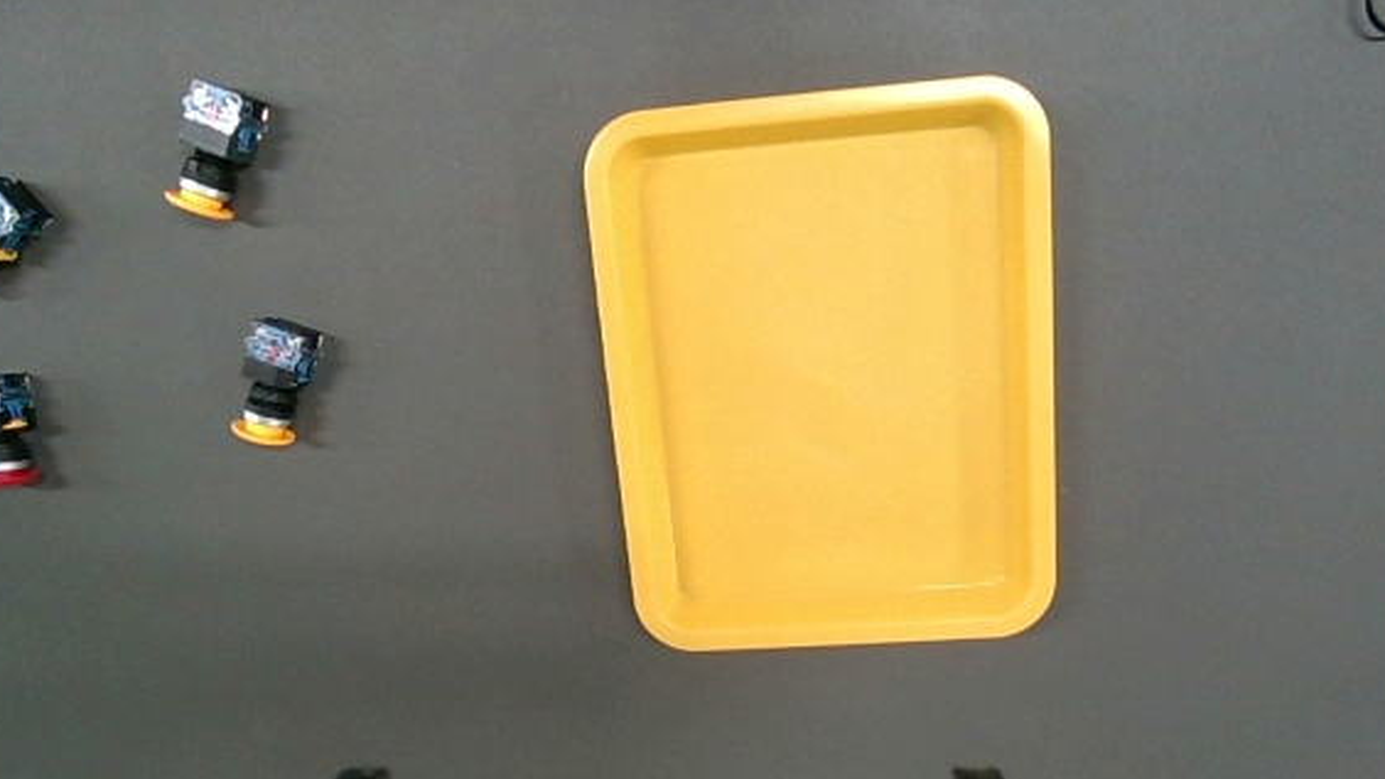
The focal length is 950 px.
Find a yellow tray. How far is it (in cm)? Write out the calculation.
Location: (826, 261)
Endpoints: (811, 95), (860, 643)
Size in the image = √((860 - 811)² + (643 - 95)²) = 550 px
Actual size ≈ 33.3 cm
Distance = focal length · actual size / size in the image = 950 · 33.3 / 550 = 57.5 cm
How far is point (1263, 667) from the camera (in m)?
0.613
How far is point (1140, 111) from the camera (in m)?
0.542
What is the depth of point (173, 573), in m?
0.677
